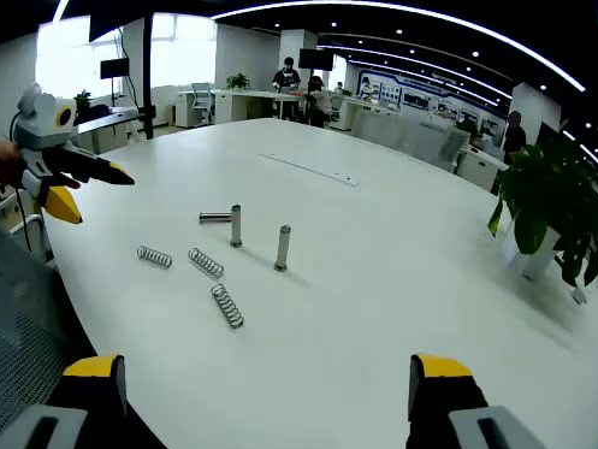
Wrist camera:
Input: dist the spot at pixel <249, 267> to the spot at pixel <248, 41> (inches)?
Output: 247.8 inches
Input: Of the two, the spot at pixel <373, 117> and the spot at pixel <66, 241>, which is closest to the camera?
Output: The spot at pixel <66, 241>
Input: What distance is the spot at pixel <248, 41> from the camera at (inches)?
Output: 186.5 inches
